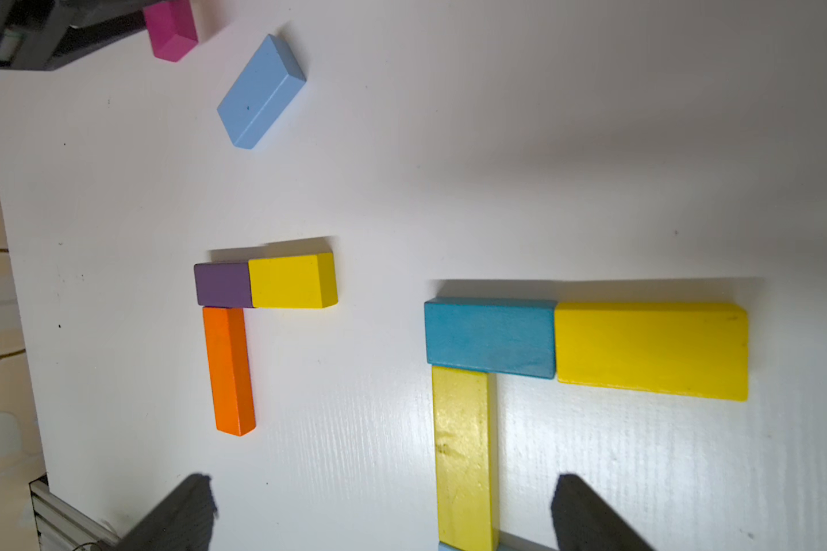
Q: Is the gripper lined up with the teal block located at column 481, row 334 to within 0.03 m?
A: no
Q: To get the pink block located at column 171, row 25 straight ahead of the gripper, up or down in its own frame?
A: up
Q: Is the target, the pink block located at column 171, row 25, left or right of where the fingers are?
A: left
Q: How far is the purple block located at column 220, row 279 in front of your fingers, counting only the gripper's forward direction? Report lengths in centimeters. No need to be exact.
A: 18 cm
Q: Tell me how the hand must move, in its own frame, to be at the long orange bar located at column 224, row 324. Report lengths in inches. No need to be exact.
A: left by 4 in / down by 2 in / forward by 7 in
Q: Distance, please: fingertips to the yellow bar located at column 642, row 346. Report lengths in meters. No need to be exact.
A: 0.11 m
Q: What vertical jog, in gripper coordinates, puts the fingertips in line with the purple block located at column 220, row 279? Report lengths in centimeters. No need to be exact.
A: down by 3 cm
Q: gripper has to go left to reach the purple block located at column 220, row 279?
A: yes
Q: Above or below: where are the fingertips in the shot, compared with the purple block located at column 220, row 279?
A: below
